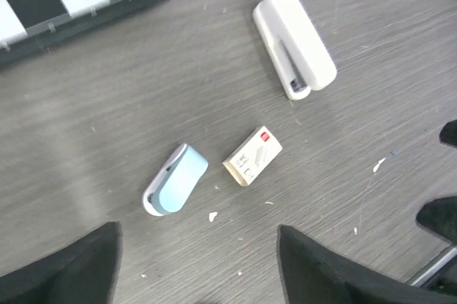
distance from the stapler at (300, 56) to the small cream staple box at (256, 152) is roughly one hundred one millimetres
The longest side of the small cream staple box is approximately fifty-seven millimetres.
The camera is separated from the small cream staple box by three hundred twenty-four millimetres.
The small cream staple box has a width of thirty-two millimetres.
